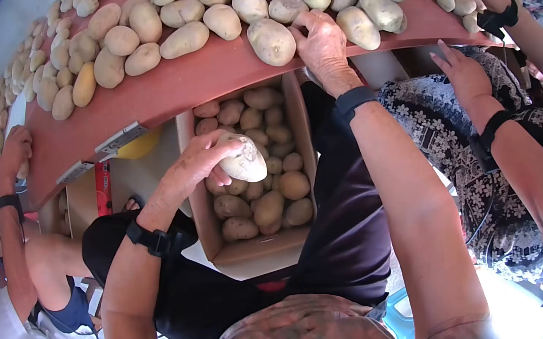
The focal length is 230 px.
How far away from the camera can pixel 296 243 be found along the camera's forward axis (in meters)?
0.48

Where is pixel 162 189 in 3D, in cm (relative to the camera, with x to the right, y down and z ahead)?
(-13.6, 2.3, 25.6)

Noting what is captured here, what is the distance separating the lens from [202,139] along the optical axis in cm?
30.5

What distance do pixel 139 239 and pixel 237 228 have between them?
0.30 meters

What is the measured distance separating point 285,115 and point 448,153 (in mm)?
420

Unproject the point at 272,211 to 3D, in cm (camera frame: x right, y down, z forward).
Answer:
(0.2, 9.6, 50.3)

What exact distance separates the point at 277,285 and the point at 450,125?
0.45 metres

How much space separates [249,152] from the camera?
32.6 cm

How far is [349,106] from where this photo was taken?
0.26m

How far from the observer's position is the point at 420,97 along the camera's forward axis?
35.3 centimetres

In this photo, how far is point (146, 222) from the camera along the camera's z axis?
0.25m

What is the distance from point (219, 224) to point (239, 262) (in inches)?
5.13

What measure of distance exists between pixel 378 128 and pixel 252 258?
369 mm

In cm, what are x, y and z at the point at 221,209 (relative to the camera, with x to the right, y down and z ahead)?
(-11.6, 9.0, 50.5)

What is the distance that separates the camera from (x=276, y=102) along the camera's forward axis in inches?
23.47

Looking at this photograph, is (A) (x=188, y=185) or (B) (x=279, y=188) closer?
(A) (x=188, y=185)

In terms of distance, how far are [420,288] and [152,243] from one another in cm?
30.6

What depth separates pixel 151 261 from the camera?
0.25 meters

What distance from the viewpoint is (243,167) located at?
1.062ft
